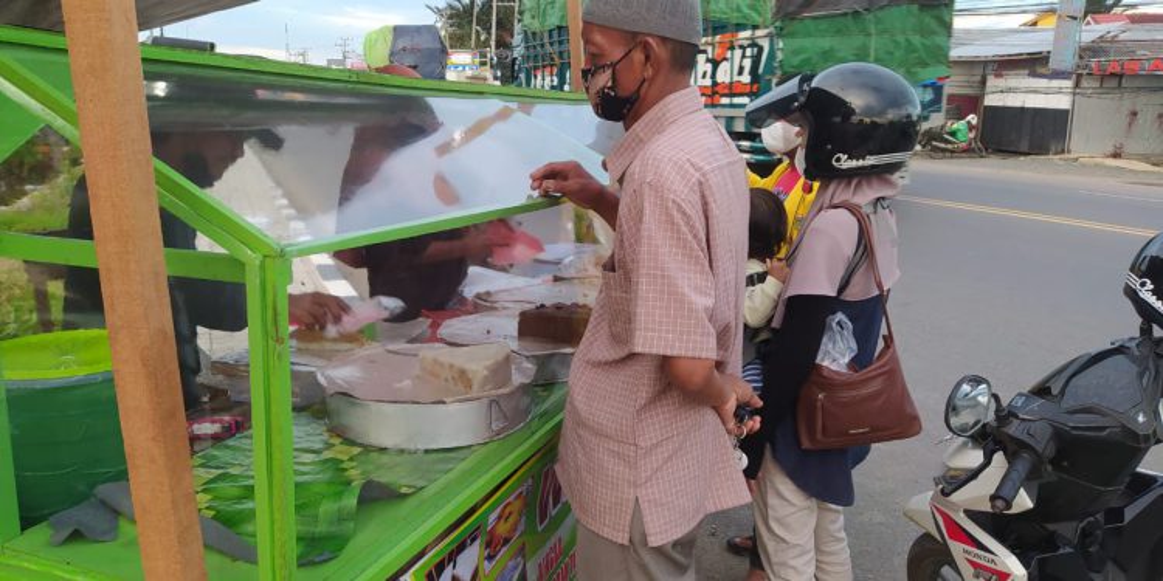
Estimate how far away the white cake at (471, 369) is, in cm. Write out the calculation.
Opposite edges: (419, 373), (512, 367)
Real size: about 22.3 cm
Size in pixels = sqrt((512 - 419)^2 + (373 - 367)^2) = 93 px
Focal length: about 800 px
Depth = focal length * real size / size in pixels = 800 * 22.3 / 93 = 191.8 cm
